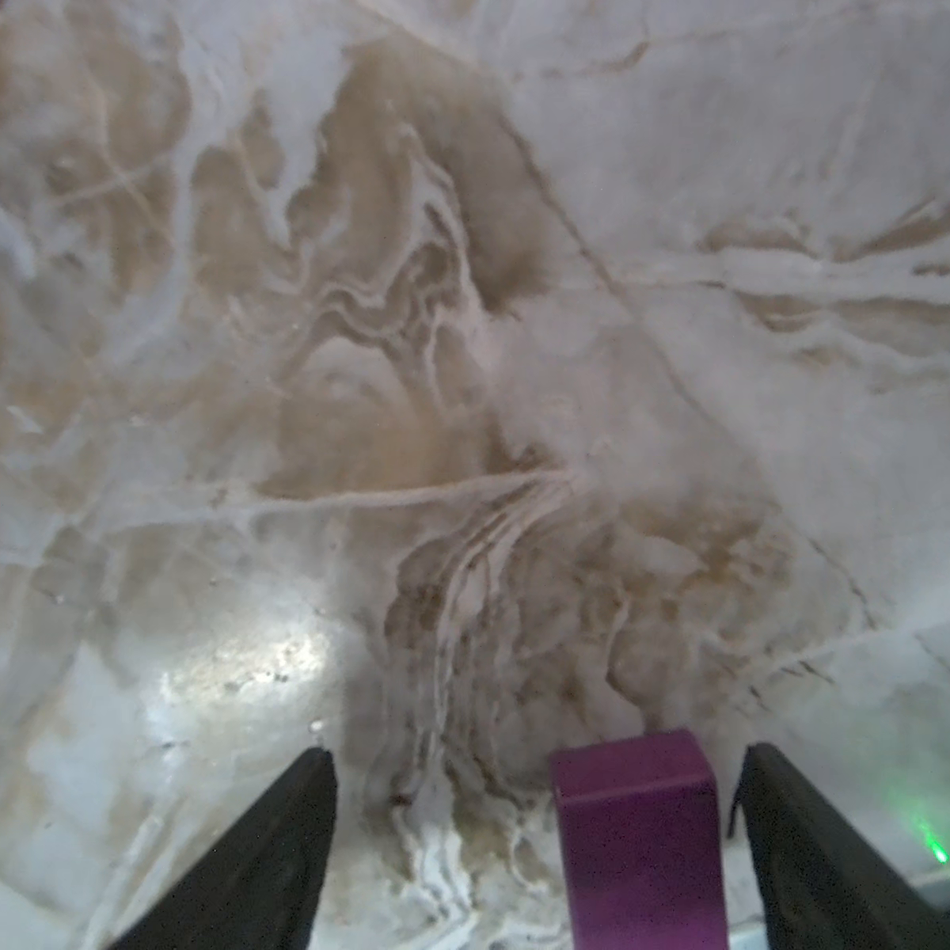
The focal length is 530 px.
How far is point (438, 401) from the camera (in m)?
0.09
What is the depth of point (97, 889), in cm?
10.4
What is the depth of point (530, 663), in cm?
10.3
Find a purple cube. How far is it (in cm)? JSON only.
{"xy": [639, 813], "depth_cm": 9.2}
